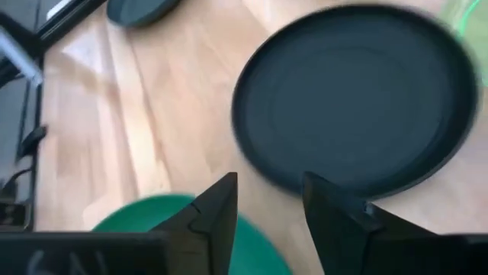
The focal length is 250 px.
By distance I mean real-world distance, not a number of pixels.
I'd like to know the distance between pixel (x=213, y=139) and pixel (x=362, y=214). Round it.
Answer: 22 cm
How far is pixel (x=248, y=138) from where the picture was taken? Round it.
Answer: 24 cm
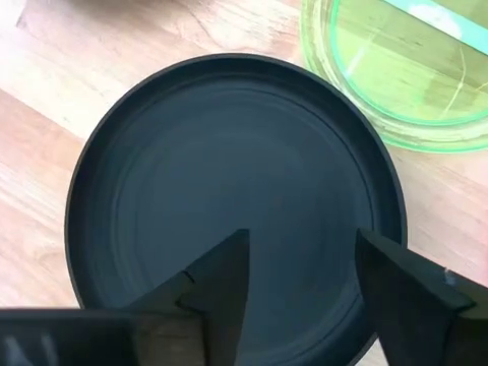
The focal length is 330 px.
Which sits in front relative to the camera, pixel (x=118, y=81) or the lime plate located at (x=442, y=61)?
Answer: The lime plate located at (x=442, y=61)
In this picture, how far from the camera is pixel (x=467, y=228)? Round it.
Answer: 17 cm
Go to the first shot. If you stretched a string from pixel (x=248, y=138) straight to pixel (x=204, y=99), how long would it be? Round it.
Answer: 10 cm
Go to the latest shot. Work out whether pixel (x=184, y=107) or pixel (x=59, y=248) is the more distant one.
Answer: Pixel (x=59, y=248)
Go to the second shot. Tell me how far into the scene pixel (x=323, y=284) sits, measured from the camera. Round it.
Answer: 18 cm
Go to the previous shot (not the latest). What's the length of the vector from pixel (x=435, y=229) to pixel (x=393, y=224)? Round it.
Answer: 15 cm
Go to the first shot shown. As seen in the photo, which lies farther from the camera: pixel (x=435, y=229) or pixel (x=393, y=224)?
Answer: Pixel (x=435, y=229)
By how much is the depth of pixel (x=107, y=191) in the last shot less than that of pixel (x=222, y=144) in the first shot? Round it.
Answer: 5 cm
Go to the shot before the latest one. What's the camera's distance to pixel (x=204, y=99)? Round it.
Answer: 31 cm
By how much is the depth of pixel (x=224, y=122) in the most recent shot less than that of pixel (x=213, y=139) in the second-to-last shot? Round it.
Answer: 7 cm
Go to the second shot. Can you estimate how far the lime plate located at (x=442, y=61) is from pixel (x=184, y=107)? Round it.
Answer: 15 cm
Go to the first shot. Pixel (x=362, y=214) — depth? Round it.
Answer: 7 cm
